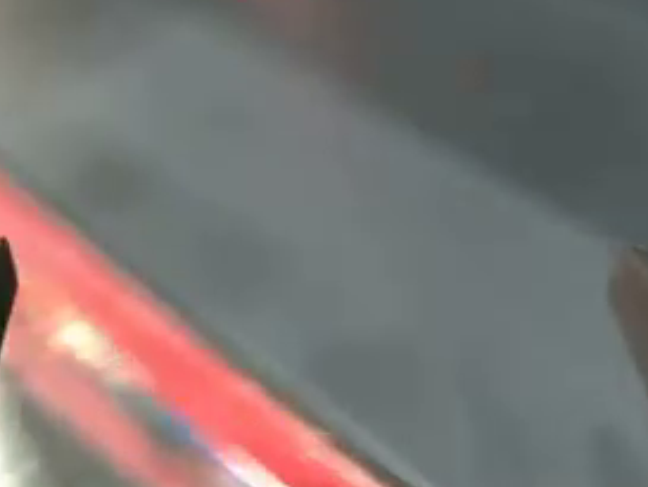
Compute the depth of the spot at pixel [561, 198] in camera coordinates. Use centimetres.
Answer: About 34.7 cm from the camera.
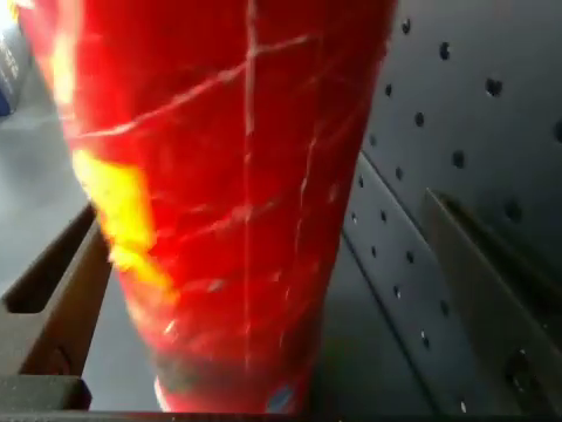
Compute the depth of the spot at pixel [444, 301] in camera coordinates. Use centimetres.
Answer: About 14.8 cm from the camera.
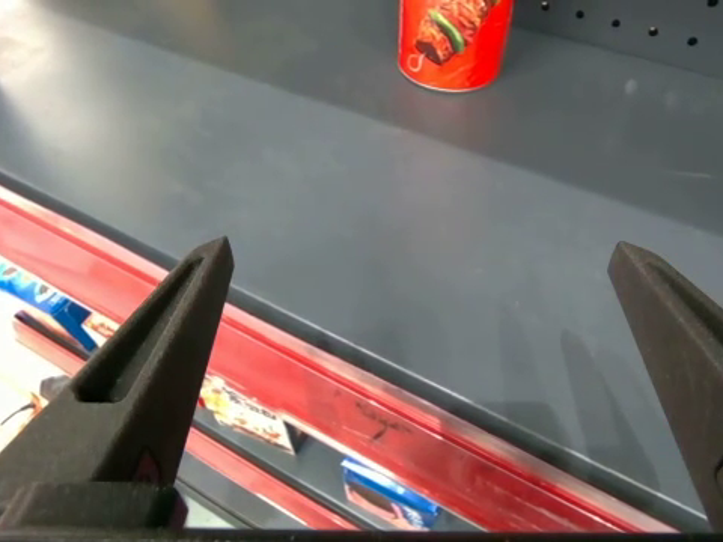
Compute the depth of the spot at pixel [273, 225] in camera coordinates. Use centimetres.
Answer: About 25.4 cm from the camera.
